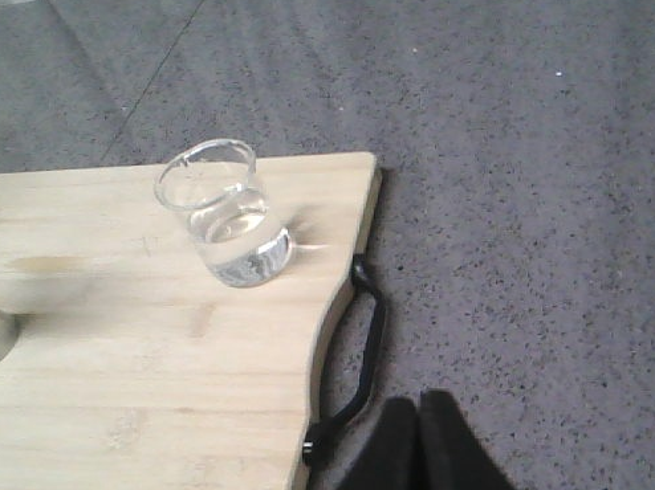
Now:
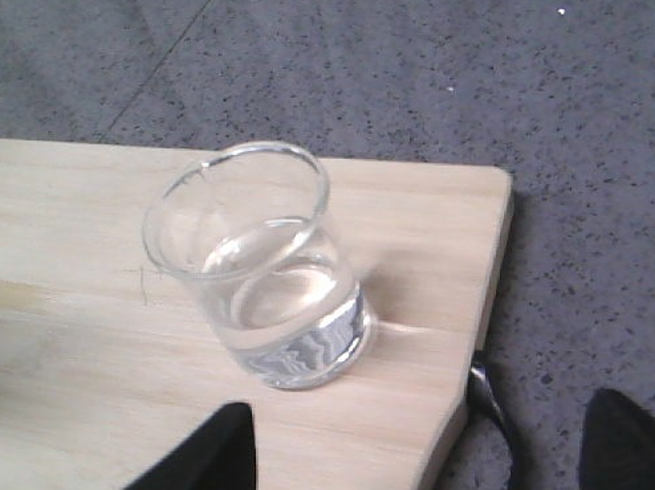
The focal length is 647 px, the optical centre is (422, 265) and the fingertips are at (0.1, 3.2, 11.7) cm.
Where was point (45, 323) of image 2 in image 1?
[84, 276]
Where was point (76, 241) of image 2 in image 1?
[96, 227]
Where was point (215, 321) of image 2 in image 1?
[198, 242]
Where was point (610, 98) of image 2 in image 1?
[444, 105]
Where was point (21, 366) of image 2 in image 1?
[73, 300]
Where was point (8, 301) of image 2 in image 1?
[57, 267]
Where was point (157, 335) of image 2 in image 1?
[160, 272]
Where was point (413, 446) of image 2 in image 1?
[318, 302]
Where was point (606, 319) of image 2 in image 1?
[435, 233]
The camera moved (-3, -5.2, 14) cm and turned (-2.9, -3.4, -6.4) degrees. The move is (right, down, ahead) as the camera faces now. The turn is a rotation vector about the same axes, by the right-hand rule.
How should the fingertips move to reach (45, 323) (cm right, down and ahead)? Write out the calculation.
In image 1: (84, 276)
Lens distortion: small
With the camera's turn undone = (84, 276) rotated by (2.9, 3.4, 6.4) degrees = (133, 209)
Parallax in y = 209 − 323 = -114 px
Pixels from centre = 209 − 265 = -56 px
Depth = (focal length × move down − pixels from centre × move ahead) ÷ parallax = (647 × (-5.2) − (-56) × 14) ÷ (-114) = (-3364.4 − (-784)) ÷ (-114) = -2580.4 ÷ (-114) = 22.6 cm
Right of the camera ≈ -13.0 cm
Down from the camera ≈ 2.0 cm
Offset = (right, down, depth) − fingertips = (-13.0, 2.0, 22.6) − (0.1, 3.2, 11.7) = (-13.1, -1.2, 10.9) cm
Between the fingers? no
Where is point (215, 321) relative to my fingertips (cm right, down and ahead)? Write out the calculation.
In image 1: (198, 242)
Lens distortion: small
With the camera's turn undone = (198, 242) rotated by (2.9, 3.4, 6.4) degrees = (245, 188)
Parallax in y = 188 − 321 = -133 px
Pixels from centre = 188 − 265 = -77 px
Depth = (focal length × move down − pixels from centre × move ahead) ÷ parallax = (647 × (-5.2) − (-77) × 14) ÷ (-133) = (-3364.4 − (-1078)) ÷ (-133) = -2286.4 ÷ (-133) = 17.2 cm
Right of the camera = (x − centre x) × depth ÷ focal length = (215 − 422) × 17.2 ÷ 647 = -5.5 cm
Down from the camera = (y − centre y) × depth ÷ focal length = (321 − 265) × 17.2 ÷ 647 = 1.5 cm
Offset = (right, down, depth) − fingertips = (-5.5, 1.5, 17.2) − (0.1, 3.2, 11.7) = (-5.6, -1.7, 5.5) cm
Between the fingers? no
